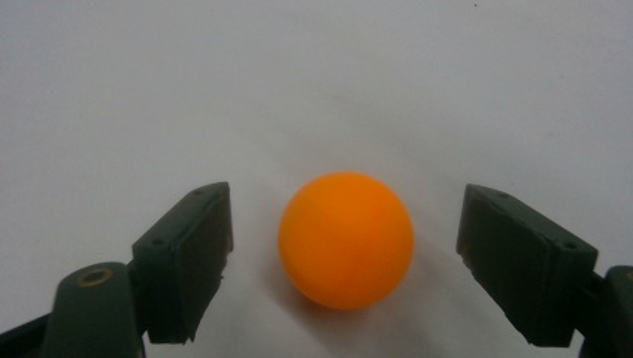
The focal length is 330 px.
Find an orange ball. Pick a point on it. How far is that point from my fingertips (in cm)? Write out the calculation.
Where the fingertips would meet: at (341, 197), depth ≈ 11.2 cm
Orange ball: at (344, 240), depth ≈ 9.2 cm
Forward = object depth - fingertip depth = 9.2 - 11.2 = -2.0 cm
Right of the fingertips ≈ -0.1 cm
Down from the fingertips ≈ 1.1 cm
Distance = √(forward² + right² + down²) = √((-2.0)² + (-0.1)² + 1.1²) = 2.3 cm
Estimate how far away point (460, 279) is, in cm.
11.8
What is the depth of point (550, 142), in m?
0.150
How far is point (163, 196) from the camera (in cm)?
12.9
